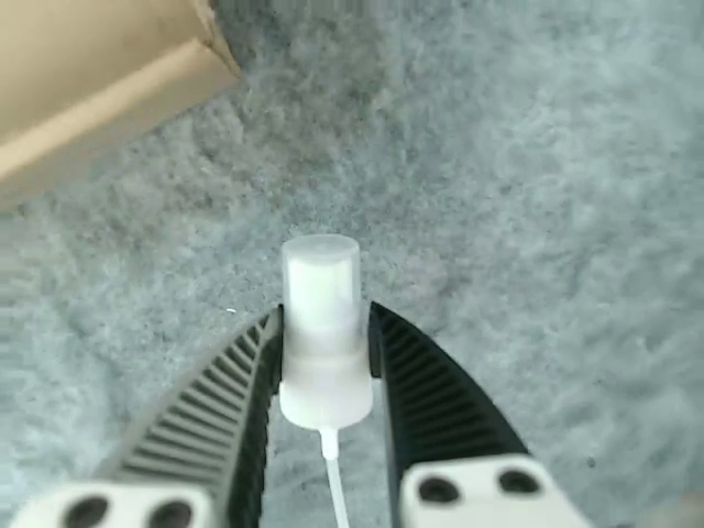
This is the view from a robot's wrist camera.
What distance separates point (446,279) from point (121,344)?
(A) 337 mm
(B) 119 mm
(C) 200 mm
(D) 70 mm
(B)
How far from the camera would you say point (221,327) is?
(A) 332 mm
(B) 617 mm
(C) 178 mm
(C)
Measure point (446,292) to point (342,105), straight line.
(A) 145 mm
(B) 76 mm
(B)
